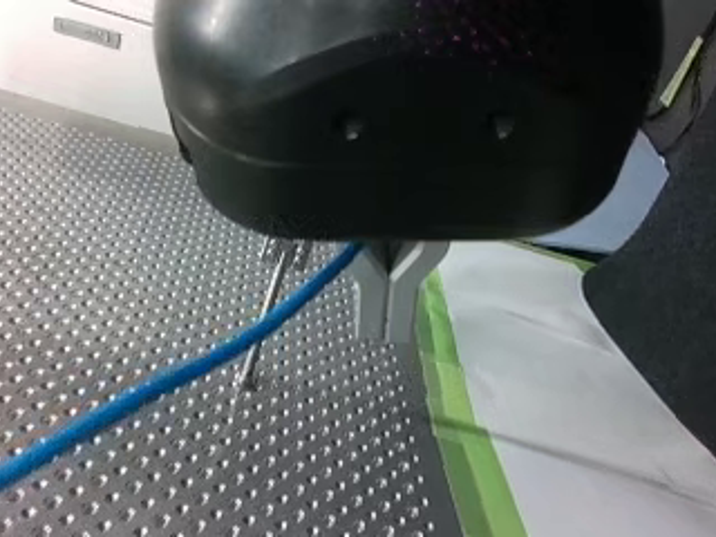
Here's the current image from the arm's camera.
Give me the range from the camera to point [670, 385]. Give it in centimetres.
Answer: 76.2 centimetres.
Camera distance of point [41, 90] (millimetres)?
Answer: 1265 millimetres.
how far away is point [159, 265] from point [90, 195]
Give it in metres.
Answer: 0.131 metres.
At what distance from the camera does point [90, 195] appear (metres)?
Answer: 0.676 metres.
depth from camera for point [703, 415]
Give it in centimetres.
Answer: 70.8 centimetres.
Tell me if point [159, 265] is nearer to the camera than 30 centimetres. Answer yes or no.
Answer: No.
